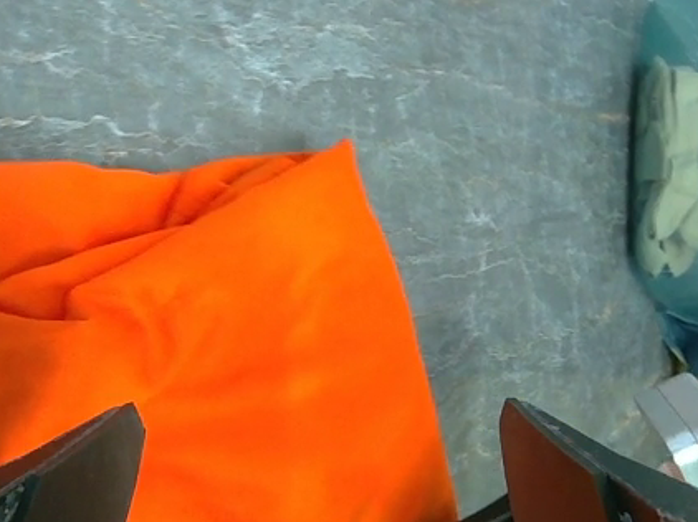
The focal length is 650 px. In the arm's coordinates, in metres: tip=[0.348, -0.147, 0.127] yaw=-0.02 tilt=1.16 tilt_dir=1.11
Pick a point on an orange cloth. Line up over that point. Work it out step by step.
Orange cloth: pixel (225, 296)
Spot straight below the gripper: (93, 416)
Error right in the image ≈ 0.033 m
Error up in the image ≈ 0.043 m
Image right, in the arm's axes = (cos(yaw), sin(yaw)) = (cos(-0.02), sin(-0.02)) = (1.000, -0.020)
Image up, in the arm's axes = (-sin(yaw), cos(yaw)) = (0.020, 1.000)
Move = error right * image right + error up * image up = 0.033 * (1.000, -0.020) + 0.043 * (0.020, 1.000) = (0.034, 0.042) m
New position = tip + move = (0.348, -0.147) + (0.034, 0.042) = (0.382, -0.105) m
Distance to move = sqrt(0.034^2 + 0.042^2) = 0.054 m
Already lined up (within 0.02 m)? 0.054 >= 0.02, so no
